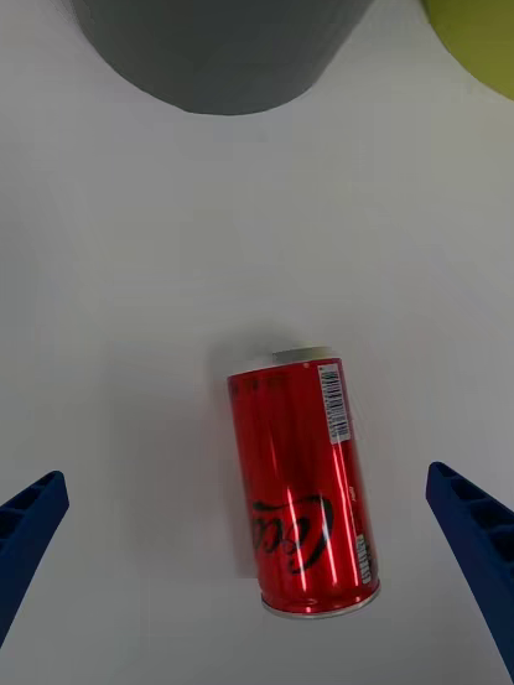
[request] Under 40 cm from the camera, the can at (304, 477)? Answer yes or no.
[reply] yes
[request] How far from the point at (379, 610) is the point at (385, 301)? Use centimeters.
[reply] around 16 cm
[request] Check: the point at (135, 323) nearer than 40 cm to camera? Answer yes or no.
[reply] yes
[request] I need the depth offset of the point at (384, 492) relative to the point at (250, 372), please. Use centimeters.
[reply] around 4 cm
[request] Quick one: depth of the point at (430, 442)? Use centimeters.
[reply] around 26 cm
[request] How far away does the point at (385, 301) sit from the point where this was shot? Use centimeters.
[reply] around 27 cm
[request] Compute the depth of the point at (450, 200) in camera coordinates. Use centimeters.
[reply] around 29 cm
[request] Give the depth of the point at (379, 610) relative to the camera. Use centimeters.
[reply] around 24 cm
